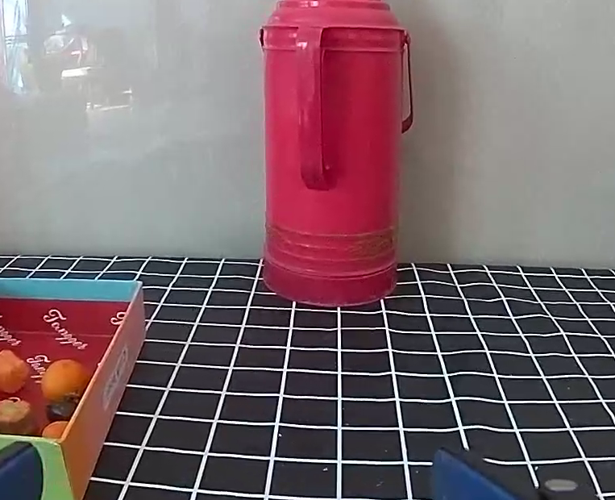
Operator: Which is nearer to the camera, would you say: the point at (10,399) or the point at (479,197)? Answer in a sentence.
Robot: Comparing the point at (10,399) and the point at (479,197), the smaller distance from the camera belongs to the point at (10,399).
Operator: Of the two, the fruits at (65,378) and the point at (11,460), which one is farther back? Answer in a sentence. (Use missing if it's out of view.)
Robot: Depth comparison of the fruits at (65,378) and the point at (11,460): the farther is the fruits at (65,378).
